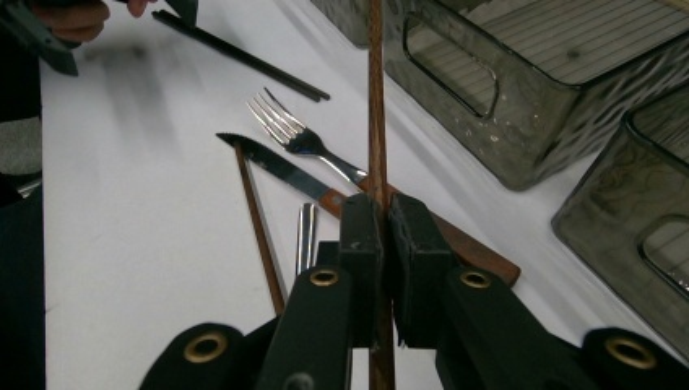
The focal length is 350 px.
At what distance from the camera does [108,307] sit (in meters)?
0.191

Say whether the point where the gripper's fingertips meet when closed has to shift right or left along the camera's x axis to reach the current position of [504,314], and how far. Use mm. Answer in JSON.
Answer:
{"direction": "right", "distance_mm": 19}

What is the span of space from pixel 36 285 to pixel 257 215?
19.5 centimetres

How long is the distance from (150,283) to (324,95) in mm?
172

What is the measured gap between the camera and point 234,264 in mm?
197

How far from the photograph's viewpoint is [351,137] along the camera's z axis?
24.3cm

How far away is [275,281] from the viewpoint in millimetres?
187

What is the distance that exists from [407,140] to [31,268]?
302mm

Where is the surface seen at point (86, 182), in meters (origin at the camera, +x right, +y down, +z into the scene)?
(-0.180, -0.009, 0.245)

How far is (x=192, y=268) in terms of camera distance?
0.651 ft

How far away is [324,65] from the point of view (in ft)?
0.961

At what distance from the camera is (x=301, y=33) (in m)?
0.325

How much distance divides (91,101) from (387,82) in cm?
25.1

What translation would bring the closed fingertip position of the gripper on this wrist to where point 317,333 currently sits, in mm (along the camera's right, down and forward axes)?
(-13, 14, -57)

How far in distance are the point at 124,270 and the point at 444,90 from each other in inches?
8.58

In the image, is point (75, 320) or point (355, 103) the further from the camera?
point (355, 103)

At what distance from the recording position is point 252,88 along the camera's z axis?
11.26 inches

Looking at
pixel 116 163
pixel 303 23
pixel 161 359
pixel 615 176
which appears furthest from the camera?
pixel 303 23

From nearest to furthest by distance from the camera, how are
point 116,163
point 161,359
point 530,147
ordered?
point 161,359
point 530,147
point 116,163

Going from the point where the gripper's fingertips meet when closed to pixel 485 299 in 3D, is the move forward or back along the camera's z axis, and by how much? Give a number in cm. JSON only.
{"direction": "back", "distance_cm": 4.8}

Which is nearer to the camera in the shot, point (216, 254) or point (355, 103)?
point (216, 254)

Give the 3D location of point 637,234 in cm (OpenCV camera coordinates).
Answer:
(12.0, 1.6, 14.3)

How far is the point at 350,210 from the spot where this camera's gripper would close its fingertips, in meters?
0.018

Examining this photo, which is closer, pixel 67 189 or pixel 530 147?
pixel 530 147

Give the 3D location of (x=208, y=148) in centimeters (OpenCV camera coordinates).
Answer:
(-9.6, -3.4, 25.1)

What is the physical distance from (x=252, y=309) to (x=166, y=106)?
0.192 m

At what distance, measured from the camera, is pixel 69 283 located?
0.201 m
